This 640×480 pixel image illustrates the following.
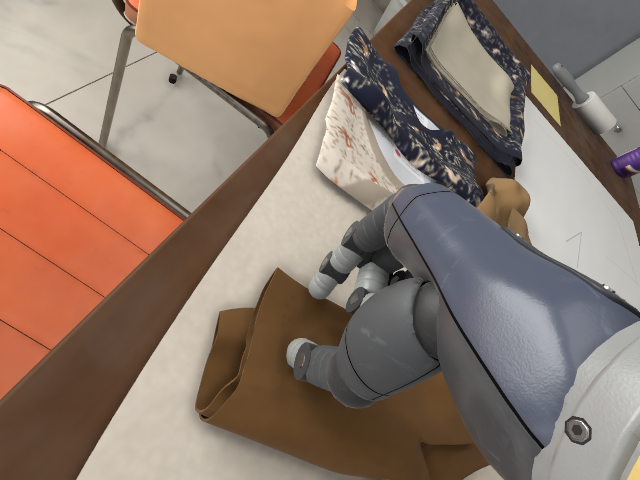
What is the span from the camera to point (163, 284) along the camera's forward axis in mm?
185

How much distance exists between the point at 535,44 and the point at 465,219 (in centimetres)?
257.2

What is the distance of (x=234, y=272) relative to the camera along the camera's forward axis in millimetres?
206

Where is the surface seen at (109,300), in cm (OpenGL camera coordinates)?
(-10.3, -3.0, -16.8)

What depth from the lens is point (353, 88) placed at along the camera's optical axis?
1.040ft

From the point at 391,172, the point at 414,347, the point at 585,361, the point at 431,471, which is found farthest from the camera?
the point at 391,172

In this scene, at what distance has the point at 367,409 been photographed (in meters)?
0.20

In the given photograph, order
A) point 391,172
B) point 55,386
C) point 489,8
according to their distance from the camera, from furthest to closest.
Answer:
point 489,8 > point 391,172 > point 55,386

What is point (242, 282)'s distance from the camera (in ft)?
0.68

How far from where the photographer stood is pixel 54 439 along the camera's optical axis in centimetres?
14.0

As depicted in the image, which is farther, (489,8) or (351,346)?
(489,8)

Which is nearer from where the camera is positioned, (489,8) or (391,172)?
(391,172)

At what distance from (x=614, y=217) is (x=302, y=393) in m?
0.83

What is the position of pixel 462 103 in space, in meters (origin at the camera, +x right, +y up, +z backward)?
(0.200, 0.192, -0.482)

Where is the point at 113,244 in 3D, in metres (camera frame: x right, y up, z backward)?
(-0.261, -0.006, -0.434)

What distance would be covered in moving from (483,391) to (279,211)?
189 millimetres

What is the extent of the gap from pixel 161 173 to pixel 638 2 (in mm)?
2447

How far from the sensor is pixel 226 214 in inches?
8.72

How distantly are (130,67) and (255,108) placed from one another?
659mm

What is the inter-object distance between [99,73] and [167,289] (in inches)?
44.31

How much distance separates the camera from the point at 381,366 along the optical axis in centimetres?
10.2

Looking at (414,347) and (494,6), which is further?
(494,6)

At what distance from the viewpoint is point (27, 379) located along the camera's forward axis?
142 millimetres
